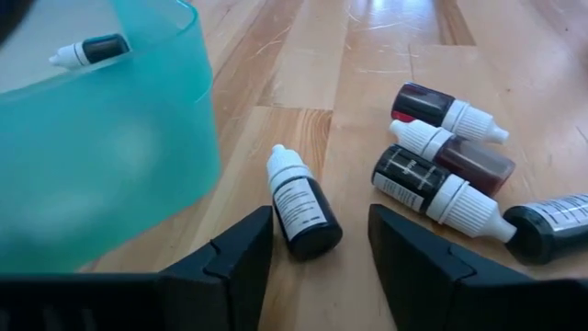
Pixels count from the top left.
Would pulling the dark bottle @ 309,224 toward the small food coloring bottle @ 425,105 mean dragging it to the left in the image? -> No.
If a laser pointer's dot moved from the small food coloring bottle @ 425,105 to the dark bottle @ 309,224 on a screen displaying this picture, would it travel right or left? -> Left.
